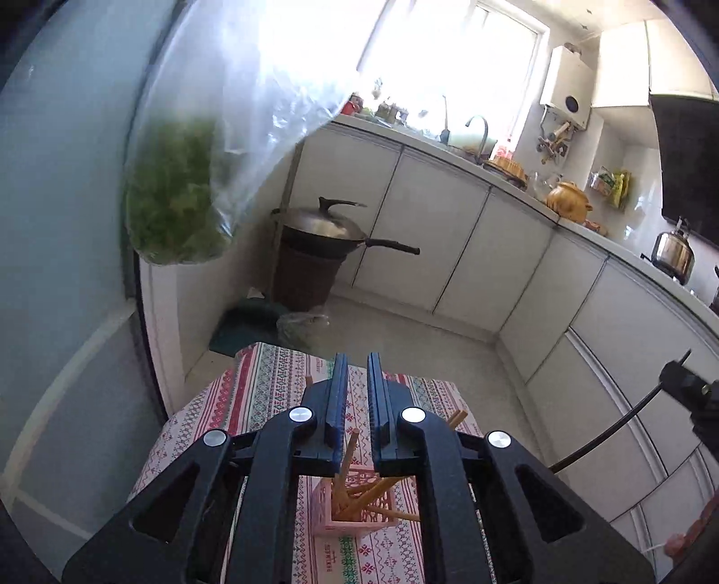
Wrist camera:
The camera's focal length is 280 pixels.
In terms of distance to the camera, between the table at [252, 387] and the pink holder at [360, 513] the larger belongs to the table.
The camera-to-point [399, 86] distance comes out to 132 centimetres.
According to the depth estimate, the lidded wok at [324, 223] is 85 centimetres from the camera.
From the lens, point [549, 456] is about 69 centimetres away.
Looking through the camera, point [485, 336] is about 133 centimetres away.
